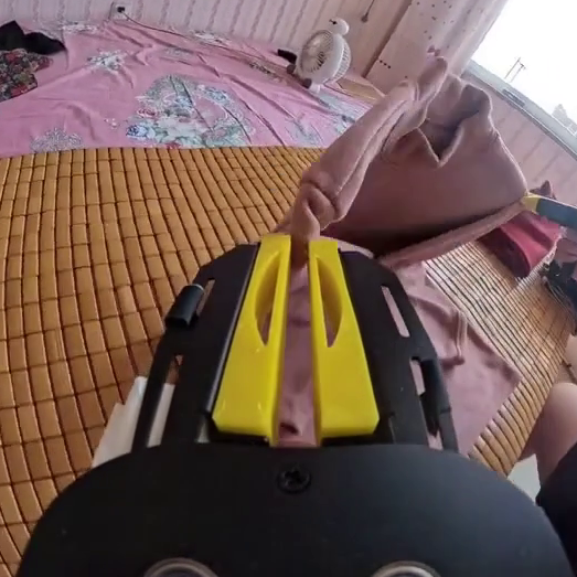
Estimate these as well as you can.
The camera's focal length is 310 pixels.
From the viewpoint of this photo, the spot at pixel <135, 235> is 40.9 centimetres away.
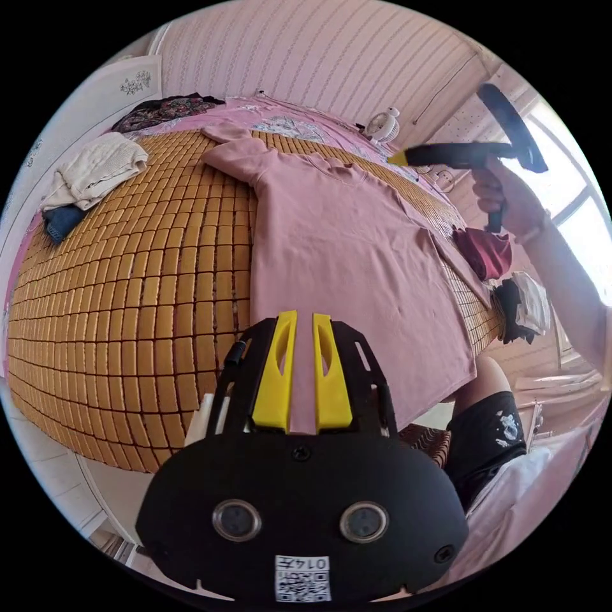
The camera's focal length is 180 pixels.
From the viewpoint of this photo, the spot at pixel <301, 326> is 21.3 centimetres away.
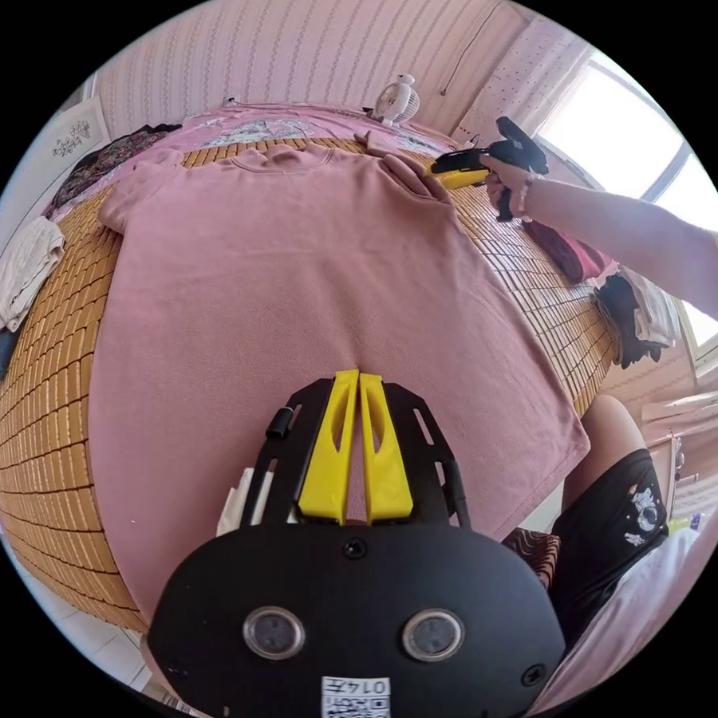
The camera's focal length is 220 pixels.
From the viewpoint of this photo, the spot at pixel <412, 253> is 24.9 centimetres away.
